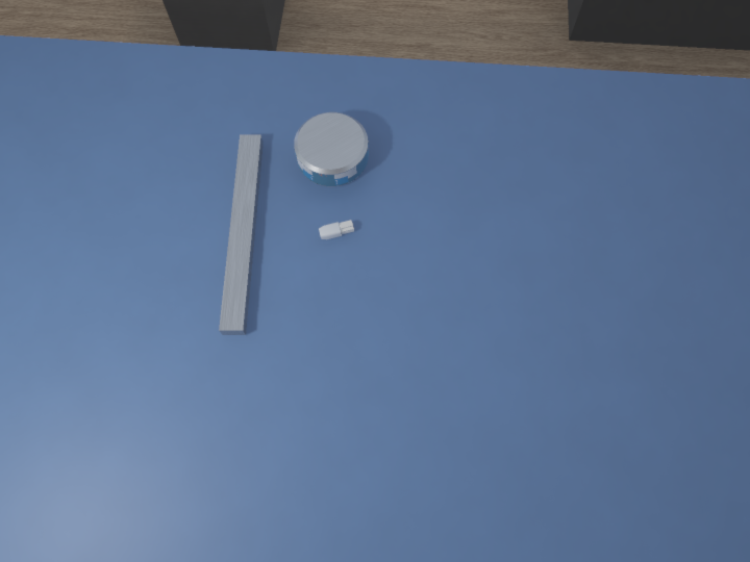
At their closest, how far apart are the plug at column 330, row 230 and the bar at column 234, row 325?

about 7 cm

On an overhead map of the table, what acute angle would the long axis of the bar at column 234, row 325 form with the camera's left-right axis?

about 89°

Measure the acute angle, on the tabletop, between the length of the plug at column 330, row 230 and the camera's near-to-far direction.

about 76°

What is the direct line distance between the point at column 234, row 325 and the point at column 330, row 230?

about 15 cm

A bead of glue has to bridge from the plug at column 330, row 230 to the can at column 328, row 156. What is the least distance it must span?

about 5 cm

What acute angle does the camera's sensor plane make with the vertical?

about 68°

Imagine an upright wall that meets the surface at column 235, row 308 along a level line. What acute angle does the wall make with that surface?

about 90°

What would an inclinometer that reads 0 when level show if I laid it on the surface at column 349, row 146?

about 0°

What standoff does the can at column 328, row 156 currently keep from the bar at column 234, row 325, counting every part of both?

about 4 cm

